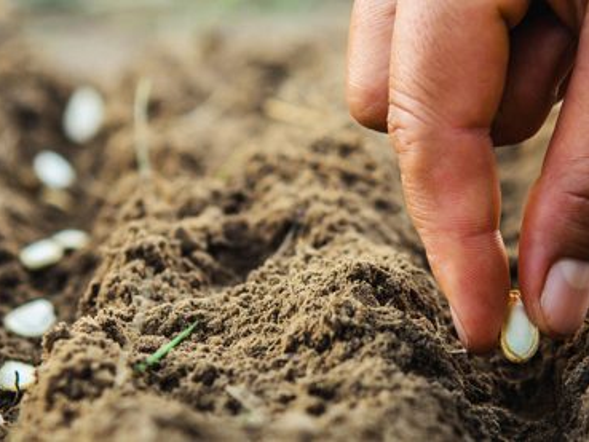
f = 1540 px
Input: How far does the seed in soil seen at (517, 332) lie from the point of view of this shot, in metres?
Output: 0.343 m.
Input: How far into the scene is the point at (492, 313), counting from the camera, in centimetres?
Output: 33.7 cm.
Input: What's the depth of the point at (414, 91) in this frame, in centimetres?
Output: 33.3 cm.
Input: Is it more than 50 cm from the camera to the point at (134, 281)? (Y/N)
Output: N.
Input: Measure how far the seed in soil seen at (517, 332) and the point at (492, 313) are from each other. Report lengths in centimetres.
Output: 1.0 cm.
